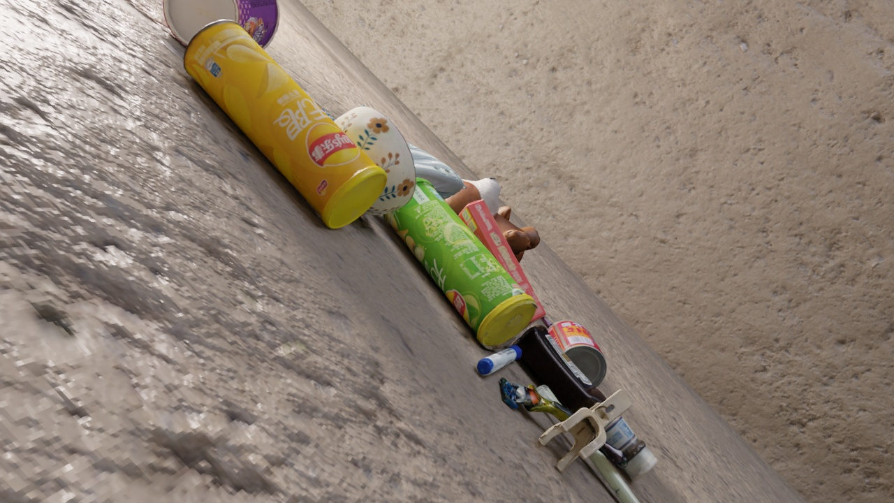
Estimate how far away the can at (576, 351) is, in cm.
82.9
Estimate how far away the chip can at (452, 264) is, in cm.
71.2
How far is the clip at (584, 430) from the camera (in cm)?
57.1
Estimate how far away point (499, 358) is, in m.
0.634
